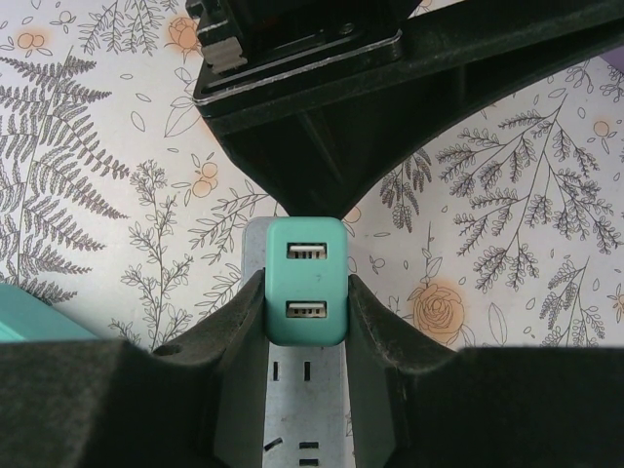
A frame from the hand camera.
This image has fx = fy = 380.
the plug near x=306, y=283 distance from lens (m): 0.117
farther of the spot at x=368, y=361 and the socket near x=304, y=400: socket near x=304, y=400
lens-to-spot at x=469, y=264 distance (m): 0.196
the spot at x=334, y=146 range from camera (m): 0.122
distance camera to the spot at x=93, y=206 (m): 0.192
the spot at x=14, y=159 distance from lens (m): 0.194
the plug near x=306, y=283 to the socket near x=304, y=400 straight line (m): 0.065
